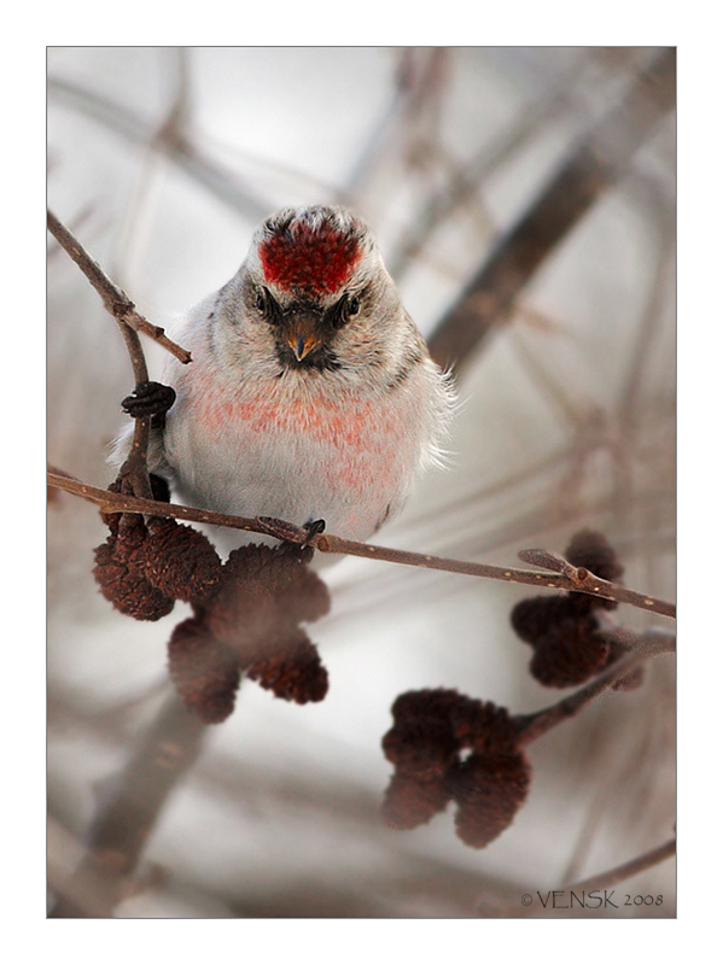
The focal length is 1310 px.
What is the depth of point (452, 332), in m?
0.22
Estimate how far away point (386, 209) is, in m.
0.21
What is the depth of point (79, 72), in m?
0.21
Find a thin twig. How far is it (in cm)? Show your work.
Location: (361, 550)
Edge pixels: (47, 478), (675, 608)
Span in the image = √((675 − 47)² + (608 − 478)²) = 641 px
Actual span ≈ 8.8 cm
Depth = focal length × actual span ÷ span in the image = 1310 × 8.8 ÷ 641 = 18.0 cm
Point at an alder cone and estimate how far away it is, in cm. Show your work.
Location: (203, 671)
Edge pixels: (184, 620), (222, 720)
Span in the image = √((222 − 184)² + (720 − 620)²) = 107 px
Actual span ≈ 1.7 cm
Depth = focal length × actual span ÷ span in the image = 1310 × 1.7 ÷ 107 = 20.8 cm
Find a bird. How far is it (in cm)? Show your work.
Location: (301, 386)
Edge pixels: (238, 543), (349, 210)
Span in the image = √((349 − 238)² + (543 − 210)²) = 351 px
Actual span ≈ 5.2 cm
Depth = focal length × actual span ÷ span in the image = 1310 × 5.2 ÷ 351 = 19.4 cm
